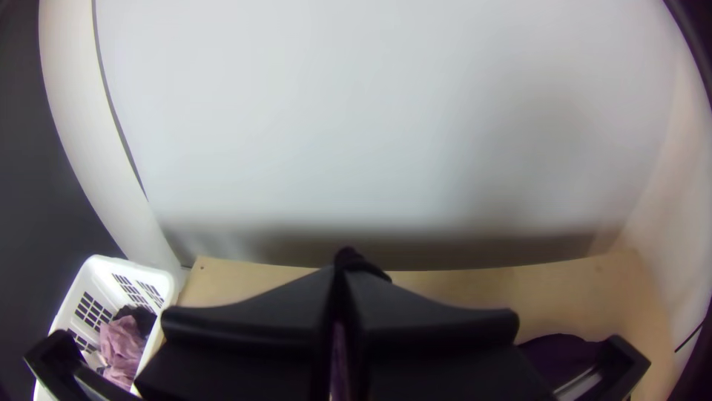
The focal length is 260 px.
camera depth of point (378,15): 32.7 cm.
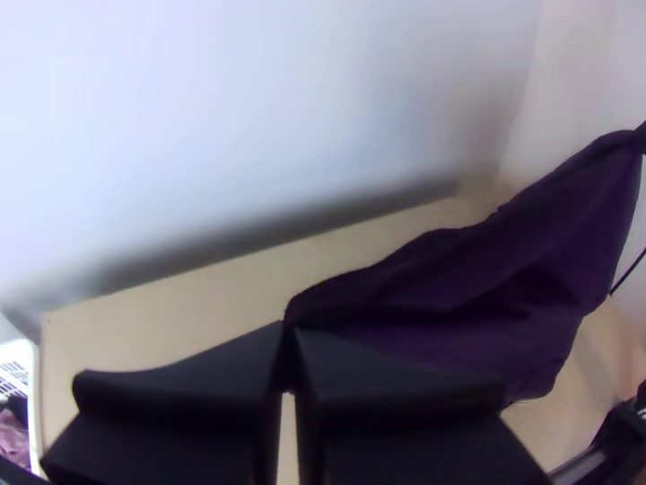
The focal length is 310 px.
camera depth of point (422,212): 67.2 cm.
